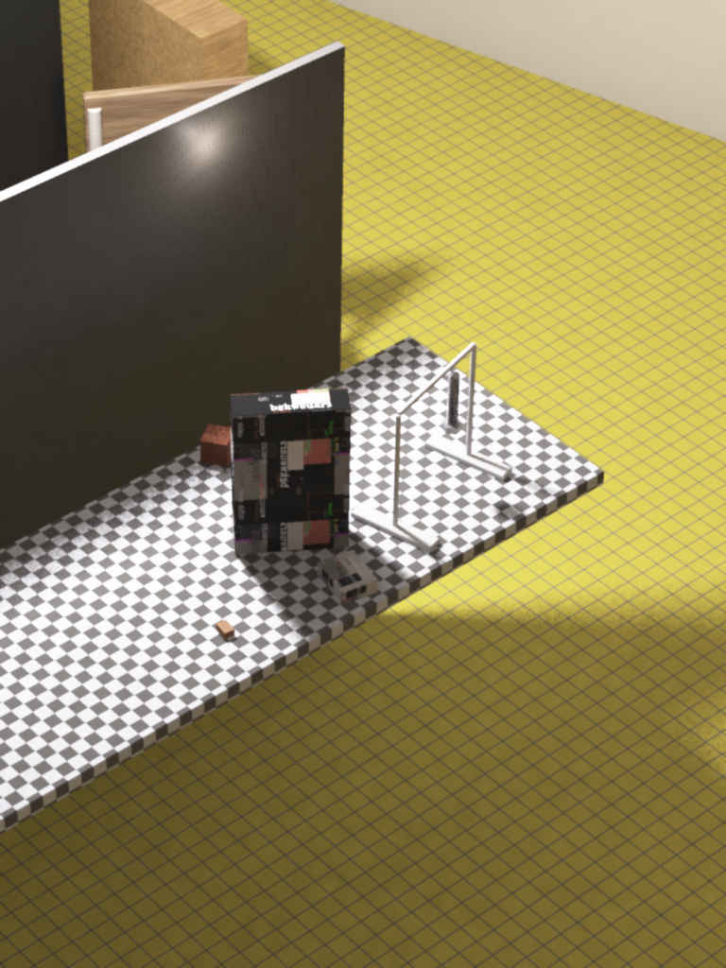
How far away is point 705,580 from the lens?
6.221 meters

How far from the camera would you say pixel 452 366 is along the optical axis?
16.327ft

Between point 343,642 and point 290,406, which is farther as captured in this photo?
point 343,642

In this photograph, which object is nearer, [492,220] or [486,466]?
[486,466]

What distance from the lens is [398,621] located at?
6.112 metres

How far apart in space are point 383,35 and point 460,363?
139.6 centimetres

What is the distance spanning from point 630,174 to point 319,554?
8.600 feet

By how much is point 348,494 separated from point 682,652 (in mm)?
1345

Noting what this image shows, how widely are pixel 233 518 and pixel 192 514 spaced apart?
0.367 feet

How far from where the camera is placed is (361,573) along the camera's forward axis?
4.915 m

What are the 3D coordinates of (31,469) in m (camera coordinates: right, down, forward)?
(-0.578, -0.026, 5.252)

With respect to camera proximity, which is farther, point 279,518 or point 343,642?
point 343,642

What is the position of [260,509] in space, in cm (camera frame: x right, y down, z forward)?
(-16.8, 4.1, 492.9)

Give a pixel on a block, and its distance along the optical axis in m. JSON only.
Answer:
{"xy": [216, 445], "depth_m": 5.137}

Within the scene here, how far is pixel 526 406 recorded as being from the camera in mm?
6655

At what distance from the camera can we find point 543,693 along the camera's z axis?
5.958m

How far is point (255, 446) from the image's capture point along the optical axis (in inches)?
190.68

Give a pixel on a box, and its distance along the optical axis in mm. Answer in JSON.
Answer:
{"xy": [347, 577], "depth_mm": 4907}

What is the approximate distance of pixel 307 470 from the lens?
16.035ft
